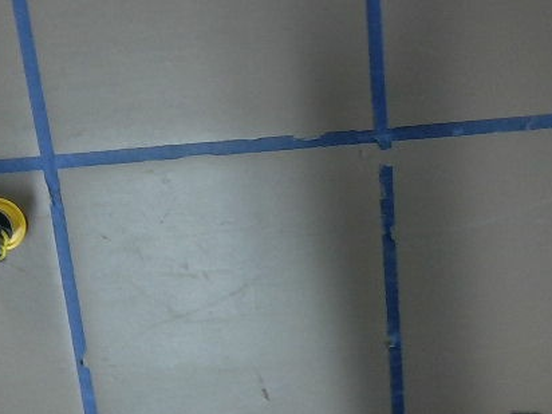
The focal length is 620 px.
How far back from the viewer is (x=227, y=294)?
0.469m

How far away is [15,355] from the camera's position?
1.563 feet

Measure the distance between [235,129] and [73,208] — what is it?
132 mm

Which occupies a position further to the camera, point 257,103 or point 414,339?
point 414,339

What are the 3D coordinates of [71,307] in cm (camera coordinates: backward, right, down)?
(-46.9, -15.5, 7.6)

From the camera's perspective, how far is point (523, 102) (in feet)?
1.446

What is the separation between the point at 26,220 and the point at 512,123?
14.06 inches

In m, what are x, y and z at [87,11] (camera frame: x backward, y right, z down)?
(-0.421, -0.128, -0.133)

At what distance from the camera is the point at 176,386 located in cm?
48.5

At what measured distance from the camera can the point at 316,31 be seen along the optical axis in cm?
42.7

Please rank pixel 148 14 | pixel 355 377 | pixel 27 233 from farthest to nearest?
1. pixel 355 377
2. pixel 27 233
3. pixel 148 14

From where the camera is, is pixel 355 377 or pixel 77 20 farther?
pixel 355 377

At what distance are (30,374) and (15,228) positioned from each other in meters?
0.122

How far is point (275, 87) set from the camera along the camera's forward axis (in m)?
0.435

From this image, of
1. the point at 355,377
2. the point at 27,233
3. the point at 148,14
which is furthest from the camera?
the point at 355,377

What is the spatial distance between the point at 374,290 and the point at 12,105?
0.294 m

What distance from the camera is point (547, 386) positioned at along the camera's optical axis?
491 millimetres

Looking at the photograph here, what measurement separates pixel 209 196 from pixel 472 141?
192 millimetres

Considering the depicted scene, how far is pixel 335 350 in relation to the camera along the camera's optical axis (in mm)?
481

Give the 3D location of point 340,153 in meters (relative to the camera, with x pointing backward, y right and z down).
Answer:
(-0.446, 0.047, -0.038)

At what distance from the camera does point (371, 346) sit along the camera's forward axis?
0.480 m

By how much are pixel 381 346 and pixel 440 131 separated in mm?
169

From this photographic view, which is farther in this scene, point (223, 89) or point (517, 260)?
point (517, 260)
